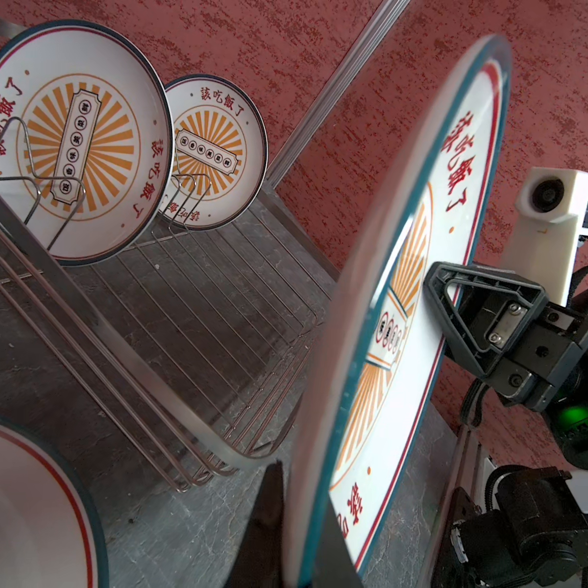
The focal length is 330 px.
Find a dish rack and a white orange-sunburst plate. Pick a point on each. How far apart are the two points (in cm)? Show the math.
Dish rack: at (205, 305), depth ≈ 40.6 cm
White orange-sunburst plate: at (68, 76), depth ≈ 27.4 cm
Difference in the image plane ≈ 19.9 cm
Depth difference = 40.6 - 27.4 = 13.2 cm
Straight-line distance = √(difference in the image plane² + depth difference²) = √(19.9² + 13.2²) = 23.9 cm
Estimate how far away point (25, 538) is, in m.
0.171
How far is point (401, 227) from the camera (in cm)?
6.5
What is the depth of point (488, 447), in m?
0.690
